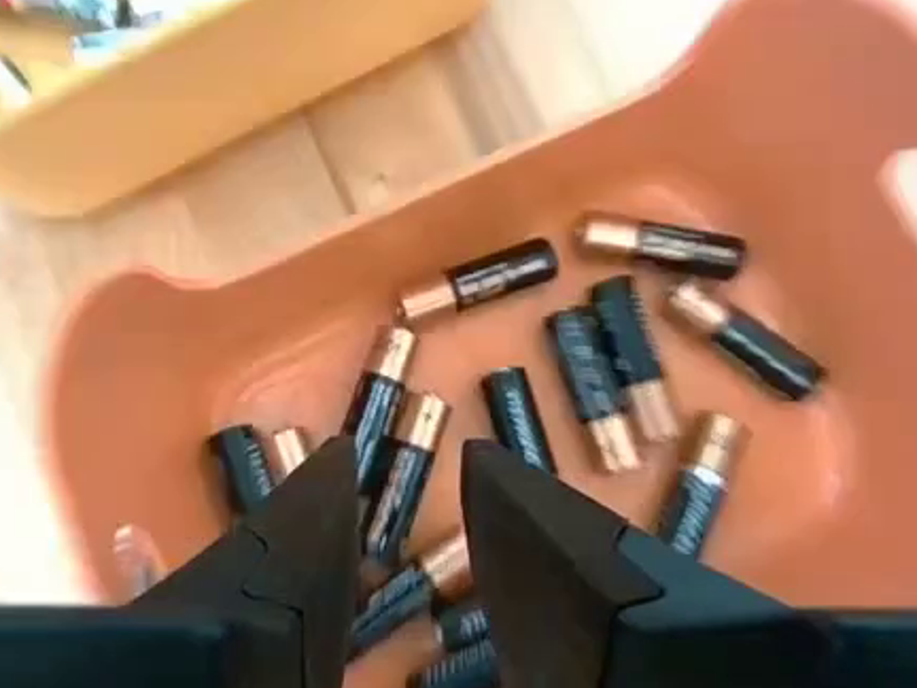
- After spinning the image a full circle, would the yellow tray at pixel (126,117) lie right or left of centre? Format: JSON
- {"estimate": "left"}
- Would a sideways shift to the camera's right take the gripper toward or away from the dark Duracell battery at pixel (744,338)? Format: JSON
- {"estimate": "toward"}
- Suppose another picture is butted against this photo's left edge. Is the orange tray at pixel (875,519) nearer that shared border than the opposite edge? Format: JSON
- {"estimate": "no"}
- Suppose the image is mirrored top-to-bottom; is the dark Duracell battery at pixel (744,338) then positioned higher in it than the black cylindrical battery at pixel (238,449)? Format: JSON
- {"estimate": "no"}
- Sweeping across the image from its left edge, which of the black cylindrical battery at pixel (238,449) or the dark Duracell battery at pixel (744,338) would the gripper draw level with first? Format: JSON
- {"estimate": "the black cylindrical battery"}
